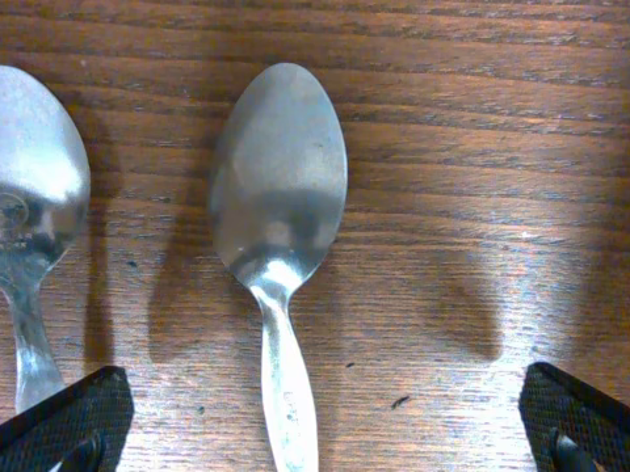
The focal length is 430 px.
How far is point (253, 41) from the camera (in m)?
0.08
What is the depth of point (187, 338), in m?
0.10
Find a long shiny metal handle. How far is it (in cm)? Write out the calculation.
Position in the image: (285, 386)
Opposite edges: (261, 388), (308, 381)
Size in the image = sqrt((308 - 261)^2 + (388 - 381)^2) = 48 px
Physical size ≈ 1.1 cm
Distance = focal length * physical size / size in the image = 430 * 1.1 / 48 = 9.9 cm
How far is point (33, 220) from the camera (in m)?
0.08
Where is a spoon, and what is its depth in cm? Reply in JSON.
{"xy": [0, 163], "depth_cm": 7.9}
